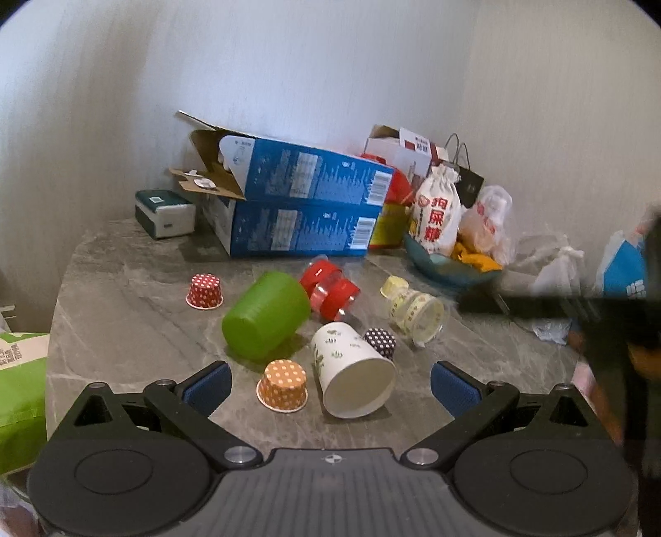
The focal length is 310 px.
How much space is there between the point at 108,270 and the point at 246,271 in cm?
22.7

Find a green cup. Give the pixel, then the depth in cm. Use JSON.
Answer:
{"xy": [266, 316], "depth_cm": 30.0}

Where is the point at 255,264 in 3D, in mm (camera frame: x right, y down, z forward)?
(-127, -47, 518)

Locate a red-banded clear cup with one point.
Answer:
(330, 291)

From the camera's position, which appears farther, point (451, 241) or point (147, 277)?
point (451, 241)

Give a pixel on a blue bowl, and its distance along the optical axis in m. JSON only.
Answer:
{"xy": [448, 264], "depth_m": 0.586}

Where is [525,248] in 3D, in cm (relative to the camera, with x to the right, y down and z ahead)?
(48.3, -10.8, 64.8)

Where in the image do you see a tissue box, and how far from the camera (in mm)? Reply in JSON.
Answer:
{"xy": [165, 212], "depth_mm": 494}

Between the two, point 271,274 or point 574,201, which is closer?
point 271,274

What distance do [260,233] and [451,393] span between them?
459mm

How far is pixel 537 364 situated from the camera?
446 mm

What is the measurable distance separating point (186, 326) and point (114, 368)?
105 millimetres

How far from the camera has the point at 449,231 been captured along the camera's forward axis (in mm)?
594

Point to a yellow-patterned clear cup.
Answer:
(417, 311)

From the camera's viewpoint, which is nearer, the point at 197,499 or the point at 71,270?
the point at 197,499

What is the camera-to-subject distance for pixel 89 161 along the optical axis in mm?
452

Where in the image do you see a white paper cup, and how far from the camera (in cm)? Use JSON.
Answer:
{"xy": [351, 369], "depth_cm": 25.0}

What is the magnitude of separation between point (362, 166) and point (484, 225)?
0.291 metres

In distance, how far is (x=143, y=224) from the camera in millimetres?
534

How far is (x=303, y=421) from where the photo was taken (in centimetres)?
26.2

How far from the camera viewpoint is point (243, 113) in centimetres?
61.1

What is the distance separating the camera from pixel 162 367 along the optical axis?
0.266 m

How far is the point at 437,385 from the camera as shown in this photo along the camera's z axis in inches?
5.22
